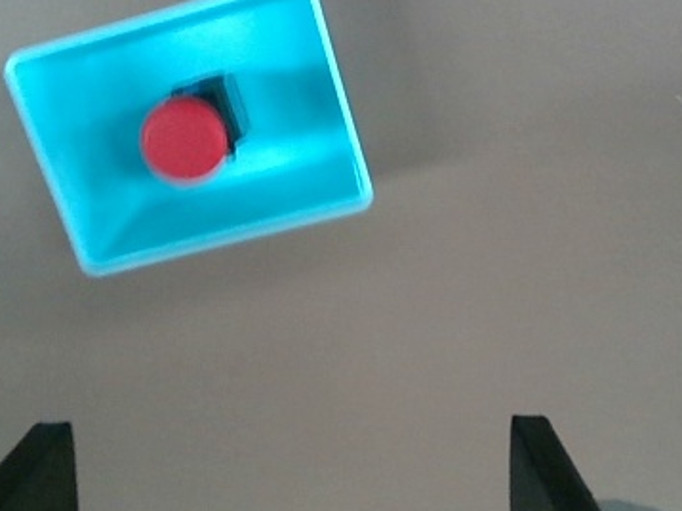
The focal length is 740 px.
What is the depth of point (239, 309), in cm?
43.4
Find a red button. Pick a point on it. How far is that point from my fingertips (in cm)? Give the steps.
Where the fingertips would meet: at (296, 436), depth ≈ 16.4 cm
Red button: at (181, 130), depth ≈ 32.2 cm
Forward = object depth − fingertip depth = 32.2 − 16.4 = 15.8 cm
Right of the fingertips ≈ -6.0 cm
Down from the fingertips ≈ -7.4 cm
Distance = √(forward² + right² + down²) = √(15.8² + (-6.0)² + (-7.4)²) = 18.4 cm
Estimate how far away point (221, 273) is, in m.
0.429
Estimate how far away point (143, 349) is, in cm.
44.3
